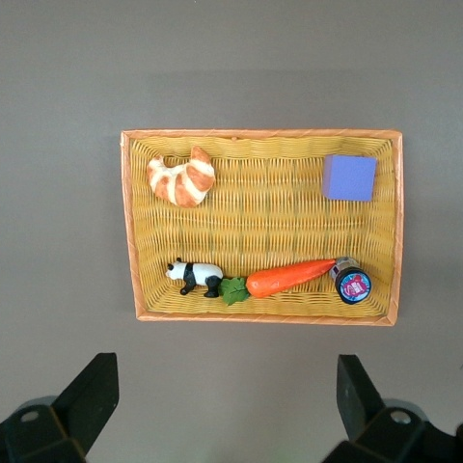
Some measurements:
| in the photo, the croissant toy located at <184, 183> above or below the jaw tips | above |
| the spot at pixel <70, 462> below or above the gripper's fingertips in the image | below |
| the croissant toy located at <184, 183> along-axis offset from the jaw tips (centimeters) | 39 |
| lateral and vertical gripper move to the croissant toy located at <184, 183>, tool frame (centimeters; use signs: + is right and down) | -9, -10 |
